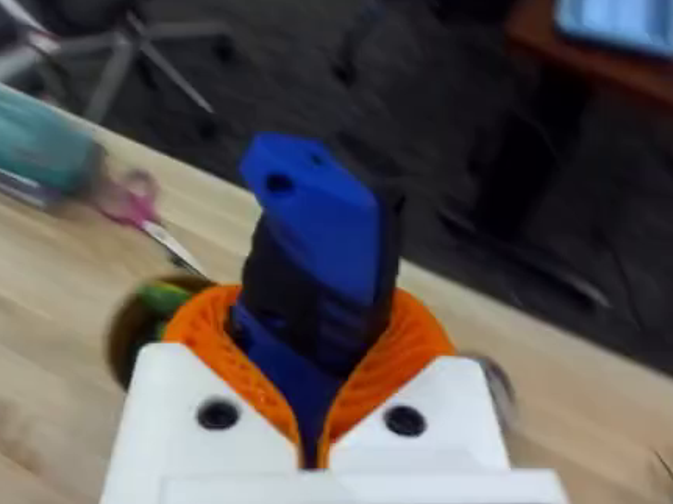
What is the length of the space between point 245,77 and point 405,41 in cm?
62.6

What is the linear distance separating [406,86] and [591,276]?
89.8 centimetres

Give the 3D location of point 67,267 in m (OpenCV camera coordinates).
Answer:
(-0.326, 0.019, 0.670)

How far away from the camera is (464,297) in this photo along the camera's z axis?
0.698 metres

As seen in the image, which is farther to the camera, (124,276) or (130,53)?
(130,53)

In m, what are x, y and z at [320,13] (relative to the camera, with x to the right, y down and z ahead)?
(-0.064, -0.932, 2.230)

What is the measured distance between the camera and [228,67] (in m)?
2.057

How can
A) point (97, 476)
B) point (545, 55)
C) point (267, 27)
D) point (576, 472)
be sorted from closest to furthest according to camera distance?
point (97, 476)
point (576, 472)
point (545, 55)
point (267, 27)

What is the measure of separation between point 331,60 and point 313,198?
2086 mm

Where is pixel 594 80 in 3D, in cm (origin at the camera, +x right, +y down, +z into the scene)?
(46.3, -31.1, 107.2)

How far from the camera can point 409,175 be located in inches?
74.85

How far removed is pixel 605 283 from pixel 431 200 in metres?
0.567

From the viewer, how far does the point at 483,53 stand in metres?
2.188

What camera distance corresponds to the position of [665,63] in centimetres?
107.5

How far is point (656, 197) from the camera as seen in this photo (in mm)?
1948

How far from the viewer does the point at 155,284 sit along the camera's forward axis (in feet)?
1.858

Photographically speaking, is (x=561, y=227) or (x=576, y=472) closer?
(x=576, y=472)

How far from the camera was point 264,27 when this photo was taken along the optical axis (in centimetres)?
216.8

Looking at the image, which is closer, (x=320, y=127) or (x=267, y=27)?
(x=320, y=127)

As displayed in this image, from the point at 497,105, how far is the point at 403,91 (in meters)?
0.333

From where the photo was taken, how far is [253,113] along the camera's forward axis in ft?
6.465

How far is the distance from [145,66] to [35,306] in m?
1.570

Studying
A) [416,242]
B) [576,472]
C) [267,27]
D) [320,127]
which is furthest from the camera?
[267,27]
